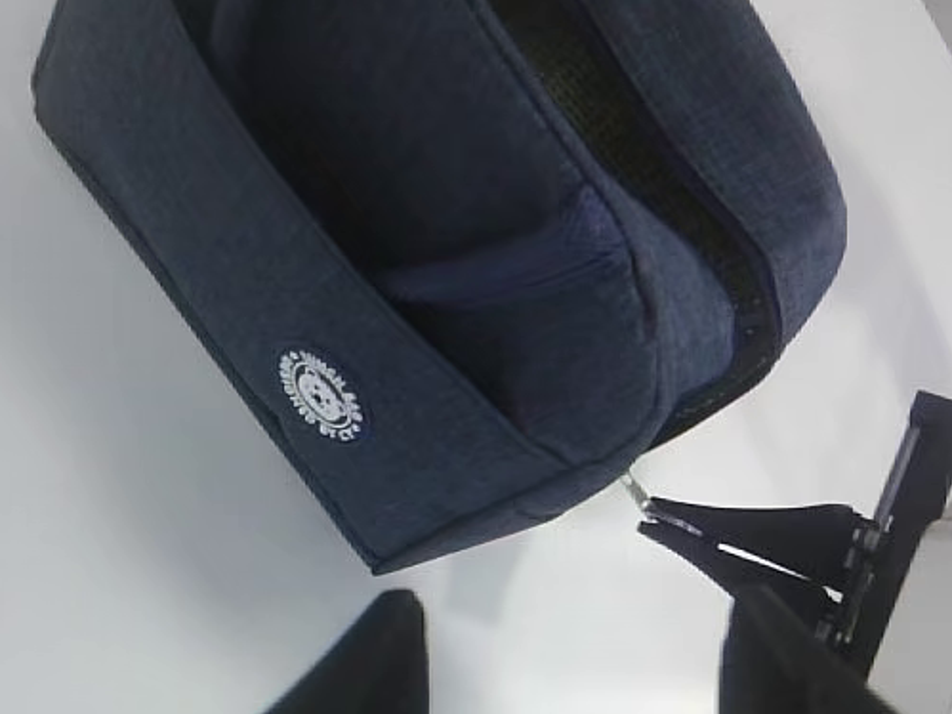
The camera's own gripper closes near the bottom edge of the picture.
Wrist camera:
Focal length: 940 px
Laterally, the round white logo lies away from the gripper tips by 0.08 meters left.
Projected onto the approach axis, the distance from the fingertips to the round white logo comes to 0.19 meters.
